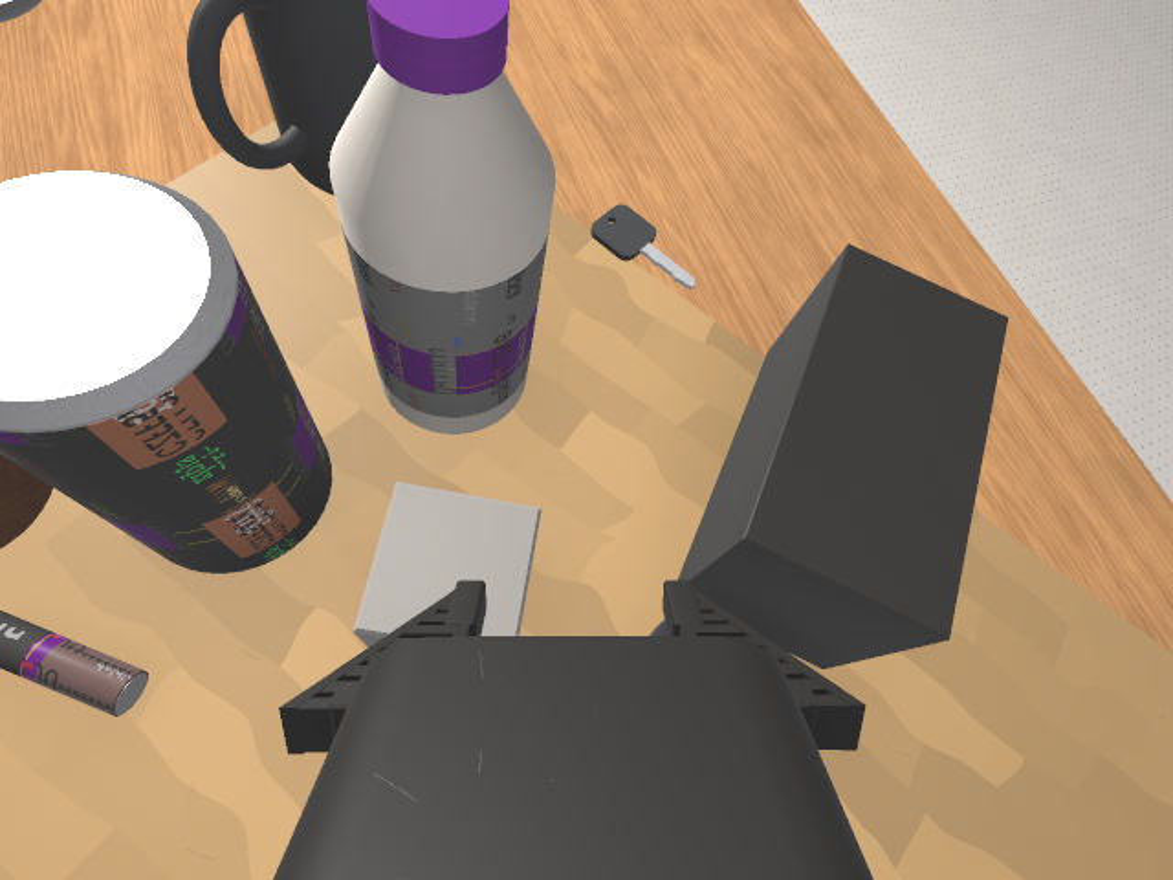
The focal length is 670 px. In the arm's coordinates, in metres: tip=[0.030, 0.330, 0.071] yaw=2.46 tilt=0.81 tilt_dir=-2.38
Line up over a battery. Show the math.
Battery: pixel (68, 666)
Going straight down, the gripper lands at: (543, 642)
Gap right in the picture ≈ -0.145 m
Gap up in the picture ≈ -0.012 m
Picture right, in the arm's axes = (cos(yaw), sin(yaw)) = (cos(2.46), sin(2.46)) = (-0.777, 0.630)
Picture up, in the arm's axes = (-sin(yaw), cos(yaw)) = (-0.630, -0.777)
Move = gap right × picture right + gap up × picture up = -0.145 × (-0.777, 0.630) + (-0.012) × (-0.630, -0.777) = (0.120, -0.082) m
Goal = tip + move = (0.030, 0.330) + (0.120, -0.082) = (0.150, 0.248) m
Length of the move = √(0.120² + (-0.082)²) = 0.145 m
Lined up before the move (within 0.02 m)? 0.145 ≥ 0.02, so no
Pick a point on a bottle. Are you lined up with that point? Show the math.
Bottle: pixel (444, 211)
Going straight down, the gripper lands at: (543, 642)
Gap right in the picture ≈ -0.038 m
Gap up in the picture ≈ 0.085 m
Picture right, in the arm's axes = (cos(yaw), sin(yaw)) = (cos(2.46), sin(2.46)) = (-0.777, 0.630)
Picture up, in the arm's axes = (-sin(yaw), cos(yaw)) = (-0.630, -0.777)
Move = gap right × picture right + gap up × picture up = -0.038 × (-0.777, 0.630) + 0.085 × (-0.630, -0.777) = (-0.024, -0.090) m
Goal = tip + move = (0.030, 0.330) + (-0.024, -0.090) = (0.006, 0.240) m
Length of the move = √((-0.024)² + (-0.090)²) = 0.093 m
Lined up (within 0.02 m)? 0.093 ≥ 0.02, so no
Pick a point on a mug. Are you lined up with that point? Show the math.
Mug: pixel (297, 74)
Going straight down, the gripper lands at: (543, 642)
Gap right in the picture ≈ -0.104 m
Gap up in the picture ≈ 0.199 m
Picture right, in the arm's axes = (cos(yaw), sin(yaw)) = (cos(2.46), sin(2.46)) = (-0.777, 0.630)
Picture up, in the arm's axes = (-sin(yaw), cos(yaw)) = (-0.630, -0.777)
Move = gap right × picture right + gap up × picture up = -0.104 × (-0.777, 0.630) + 0.199 × (-0.630, -0.777) = (-0.045, -0.220) m
Goal = tip + move = (0.030, 0.330) + (-0.045, -0.220) = (-0.015, 0.110) m
Length of the move = √((-0.045)² + (-0.220)²) = 0.225 m
Lined up (within 0.02 m)? 0.225 ≥ 0.02, so no
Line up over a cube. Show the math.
Cube: pixel (444, 554)
Going straight down, the gripper lands at: (543, 642)
Gap right in the picture ≈ -0.034 m
Gap up in the picture ≈ 0.019 m
Picture right, in the arm's axes = (cos(yaw), sin(yaw)) = (cos(2.46), sin(2.46)) = (-0.777, 0.630)
Picture up, in the arm's axes = (-sin(yaw), cos(yaw)) = (-0.630, -0.777)
Move = gap right × picture right + gap up × picture up = -0.034 × (-0.777, 0.630) + 0.019 × (-0.630, -0.777) = (0.014, -0.036) m
Goal = tip + move = (0.030, 0.330) + (0.014, -0.036) = (0.044, 0.294) m
Length of the move = √(0.014² + (-0.036)²) = 0.039 m
Lined up before the move (within 0.02 m)? 0.039 ≥ 0.02, so no
